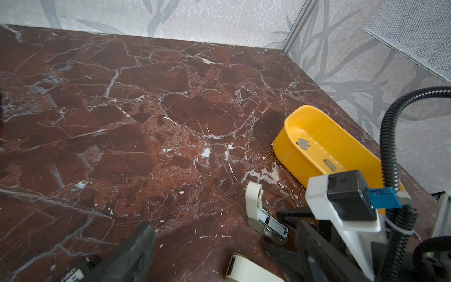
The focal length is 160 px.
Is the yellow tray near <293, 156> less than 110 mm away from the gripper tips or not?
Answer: No.
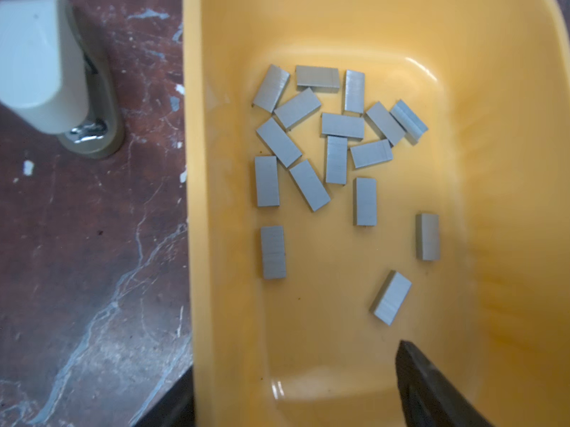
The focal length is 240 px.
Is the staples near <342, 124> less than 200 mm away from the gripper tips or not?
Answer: Yes.
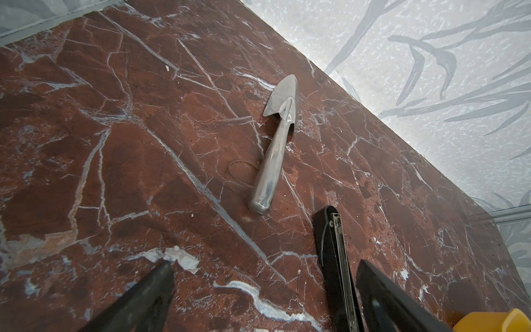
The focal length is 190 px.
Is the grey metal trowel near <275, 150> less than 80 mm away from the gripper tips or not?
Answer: No.
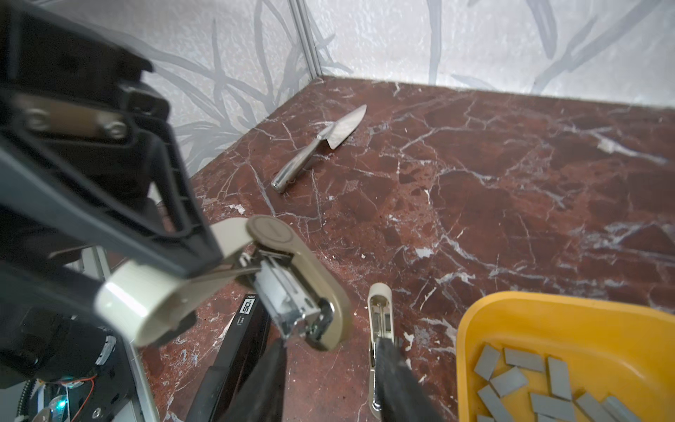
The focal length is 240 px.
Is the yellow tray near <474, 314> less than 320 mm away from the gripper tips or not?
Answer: Yes.
